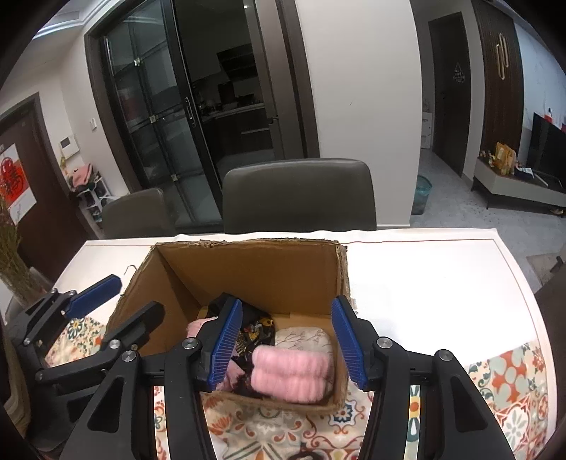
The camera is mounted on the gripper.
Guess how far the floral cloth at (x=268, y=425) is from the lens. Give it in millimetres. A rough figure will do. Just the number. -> 197
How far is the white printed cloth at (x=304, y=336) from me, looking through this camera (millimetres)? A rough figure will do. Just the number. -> 251
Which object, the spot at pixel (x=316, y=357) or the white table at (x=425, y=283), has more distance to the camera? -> white table at (x=425, y=283)
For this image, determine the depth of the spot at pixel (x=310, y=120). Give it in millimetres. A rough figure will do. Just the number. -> 1008
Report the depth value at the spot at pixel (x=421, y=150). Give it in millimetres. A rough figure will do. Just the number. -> 2572
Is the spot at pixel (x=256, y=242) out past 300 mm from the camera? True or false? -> False.
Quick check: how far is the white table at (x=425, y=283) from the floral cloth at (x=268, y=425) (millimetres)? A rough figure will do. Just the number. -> 317
